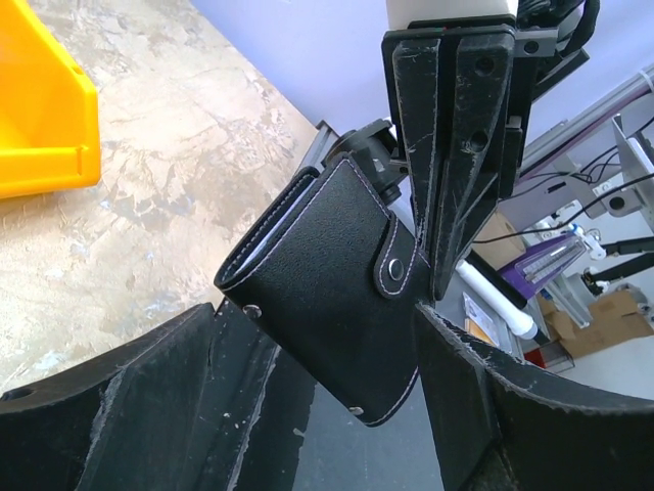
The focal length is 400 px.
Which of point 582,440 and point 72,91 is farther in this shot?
point 72,91

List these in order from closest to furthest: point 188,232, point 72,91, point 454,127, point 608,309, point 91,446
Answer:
point 91,446
point 454,127
point 72,91
point 188,232
point 608,309

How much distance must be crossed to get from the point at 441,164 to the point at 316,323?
103 mm

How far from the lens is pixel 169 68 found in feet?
1.597

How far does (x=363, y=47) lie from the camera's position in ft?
2.140

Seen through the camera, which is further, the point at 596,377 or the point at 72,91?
the point at 596,377

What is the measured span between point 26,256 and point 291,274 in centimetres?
21.3

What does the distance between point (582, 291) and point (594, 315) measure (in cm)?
131.6

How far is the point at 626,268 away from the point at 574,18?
4.201 feet

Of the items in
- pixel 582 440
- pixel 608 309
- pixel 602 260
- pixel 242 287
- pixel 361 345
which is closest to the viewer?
pixel 582 440

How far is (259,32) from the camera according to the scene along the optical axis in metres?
0.652

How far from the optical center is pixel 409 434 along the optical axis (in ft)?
1.370

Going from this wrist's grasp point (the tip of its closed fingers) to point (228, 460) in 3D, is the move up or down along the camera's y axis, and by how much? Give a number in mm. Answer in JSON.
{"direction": "down", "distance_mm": 121}

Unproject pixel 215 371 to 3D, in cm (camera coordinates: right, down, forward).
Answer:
(-9.1, 9.4, 30.3)

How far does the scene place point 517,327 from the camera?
0.809 m

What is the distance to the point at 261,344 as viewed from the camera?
0.350 m

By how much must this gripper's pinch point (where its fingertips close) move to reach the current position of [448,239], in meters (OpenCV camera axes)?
(0.065, -0.029, 0.049)

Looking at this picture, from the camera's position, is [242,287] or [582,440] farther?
[242,287]

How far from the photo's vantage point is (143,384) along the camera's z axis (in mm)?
92

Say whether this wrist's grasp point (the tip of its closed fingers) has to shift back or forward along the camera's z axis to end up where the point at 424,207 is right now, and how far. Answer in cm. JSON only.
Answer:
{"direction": "forward", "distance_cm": 5.3}

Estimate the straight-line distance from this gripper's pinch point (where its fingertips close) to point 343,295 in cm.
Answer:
1.9

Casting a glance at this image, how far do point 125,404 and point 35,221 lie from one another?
0.824 ft

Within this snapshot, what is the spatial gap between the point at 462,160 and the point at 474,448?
0.457 feet

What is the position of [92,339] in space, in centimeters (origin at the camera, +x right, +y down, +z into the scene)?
(-15.6, 5.9, 25.6)

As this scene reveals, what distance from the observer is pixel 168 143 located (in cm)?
41.0

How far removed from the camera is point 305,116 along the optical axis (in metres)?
0.728

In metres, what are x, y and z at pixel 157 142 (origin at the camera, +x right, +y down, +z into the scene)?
(-0.178, -0.107, 0.400)
